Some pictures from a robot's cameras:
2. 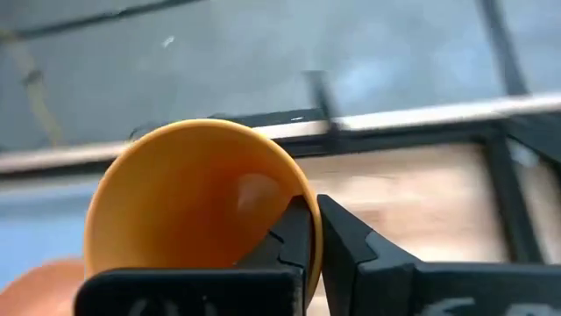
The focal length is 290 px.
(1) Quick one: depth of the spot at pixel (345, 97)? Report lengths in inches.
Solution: 13.5 inches
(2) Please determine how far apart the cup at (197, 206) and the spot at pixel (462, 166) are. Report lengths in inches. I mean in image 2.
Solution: 10.4 inches
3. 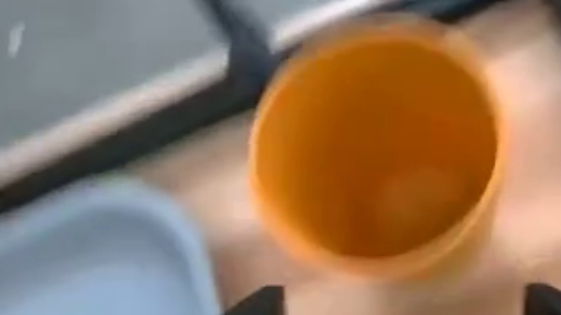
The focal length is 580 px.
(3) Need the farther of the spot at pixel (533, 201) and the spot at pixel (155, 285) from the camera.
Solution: the spot at pixel (155, 285)
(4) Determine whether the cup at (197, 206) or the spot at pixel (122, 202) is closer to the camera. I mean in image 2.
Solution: the spot at pixel (122, 202)
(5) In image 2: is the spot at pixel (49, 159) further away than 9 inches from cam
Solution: yes
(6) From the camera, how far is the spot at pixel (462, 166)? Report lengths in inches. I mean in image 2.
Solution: 11.2 inches
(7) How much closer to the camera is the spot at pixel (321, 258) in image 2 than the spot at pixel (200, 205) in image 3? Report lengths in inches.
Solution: 9.1 inches
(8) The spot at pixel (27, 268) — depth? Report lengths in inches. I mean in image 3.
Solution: 13.5 inches
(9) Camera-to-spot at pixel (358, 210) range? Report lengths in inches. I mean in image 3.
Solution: 10.5 inches
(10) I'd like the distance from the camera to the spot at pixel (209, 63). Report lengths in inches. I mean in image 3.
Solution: 13.6 inches
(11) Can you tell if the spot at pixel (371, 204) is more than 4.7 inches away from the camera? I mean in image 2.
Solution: yes
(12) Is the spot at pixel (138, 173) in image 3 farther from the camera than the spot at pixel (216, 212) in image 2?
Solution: yes
